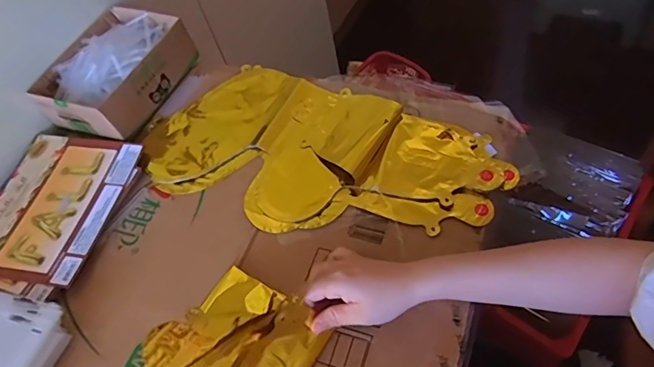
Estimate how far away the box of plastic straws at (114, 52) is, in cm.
66.1
